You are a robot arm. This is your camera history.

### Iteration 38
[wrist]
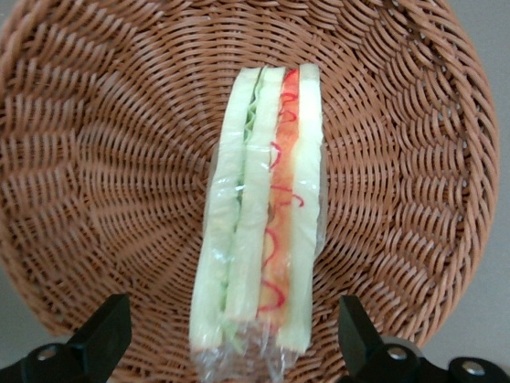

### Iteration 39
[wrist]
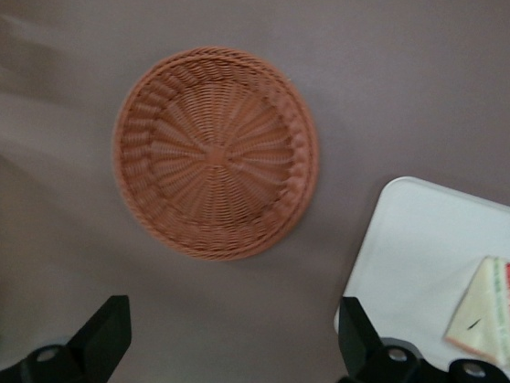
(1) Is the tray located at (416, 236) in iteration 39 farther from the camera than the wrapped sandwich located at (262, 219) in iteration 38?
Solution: Yep
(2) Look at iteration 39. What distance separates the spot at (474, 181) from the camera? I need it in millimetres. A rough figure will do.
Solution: ~485 mm
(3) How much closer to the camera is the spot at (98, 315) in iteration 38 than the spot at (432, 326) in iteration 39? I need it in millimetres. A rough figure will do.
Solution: 393 mm
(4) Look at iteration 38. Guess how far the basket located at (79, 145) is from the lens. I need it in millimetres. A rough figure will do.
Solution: ~245 mm
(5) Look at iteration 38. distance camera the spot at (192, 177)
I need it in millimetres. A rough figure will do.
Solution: ~241 mm
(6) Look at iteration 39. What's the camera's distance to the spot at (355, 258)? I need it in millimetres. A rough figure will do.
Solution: ~530 mm
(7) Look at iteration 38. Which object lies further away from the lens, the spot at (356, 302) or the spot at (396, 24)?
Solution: The spot at (396, 24)
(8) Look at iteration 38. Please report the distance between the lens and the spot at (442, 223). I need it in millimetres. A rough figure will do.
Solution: ~204 mm
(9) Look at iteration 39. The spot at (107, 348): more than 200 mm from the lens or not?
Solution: Nope
